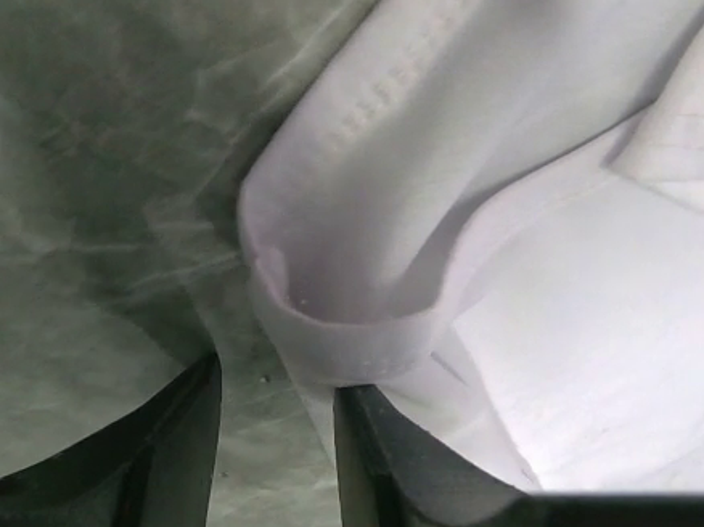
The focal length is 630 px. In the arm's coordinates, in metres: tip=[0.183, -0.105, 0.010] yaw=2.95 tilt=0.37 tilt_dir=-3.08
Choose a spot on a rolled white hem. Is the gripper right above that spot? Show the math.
Rolled white hem: at (351, 338)
Where the gripper would land: (267, 353)
Error right in the picture ≈ 0.014 m
Error up in the picture ≈ 0.017 m
Picture right, in the arm's axes = (cos(yaw), sin(yaw)) = (cos(2.95), sin(2.95)) = (-0.982, 0.190)
Picture up, in the arm's axes = (-sin(yaw), cos(yaw)) = (-0.190, -0.982)
Move = error right × picture right + error up × picture up = 0.014 × (-0.982, 0.190) + 0.017 × (-0.190, -0.982) = (-0.017, -0.014) m
Target = tip + move = (0.183, -0.105) + (-0.017, -0.014) = (0.166, -0.119) m
Length of the move = √((-0.017)² + (-0.014)²) = 0.022 m
Lined up (within 0.02 m)? 0.022 ≥ 0.02, so no
